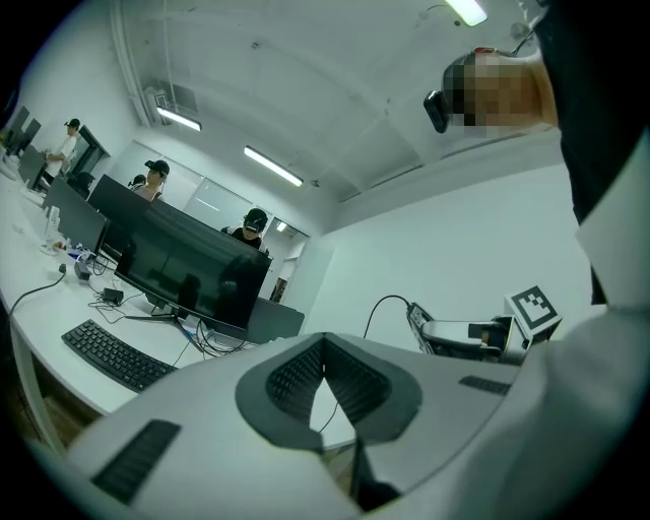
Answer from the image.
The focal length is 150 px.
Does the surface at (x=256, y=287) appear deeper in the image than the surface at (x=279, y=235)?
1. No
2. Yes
1
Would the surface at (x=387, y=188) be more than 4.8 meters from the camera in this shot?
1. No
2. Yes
1
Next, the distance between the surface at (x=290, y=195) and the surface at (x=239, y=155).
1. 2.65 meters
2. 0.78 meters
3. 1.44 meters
3
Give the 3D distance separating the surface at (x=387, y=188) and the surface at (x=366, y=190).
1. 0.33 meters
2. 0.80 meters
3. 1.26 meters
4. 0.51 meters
4
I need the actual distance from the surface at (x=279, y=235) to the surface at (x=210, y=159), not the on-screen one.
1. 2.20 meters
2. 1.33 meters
1
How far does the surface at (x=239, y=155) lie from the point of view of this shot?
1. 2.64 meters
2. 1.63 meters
1
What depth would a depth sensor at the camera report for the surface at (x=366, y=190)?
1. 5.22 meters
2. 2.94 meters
2
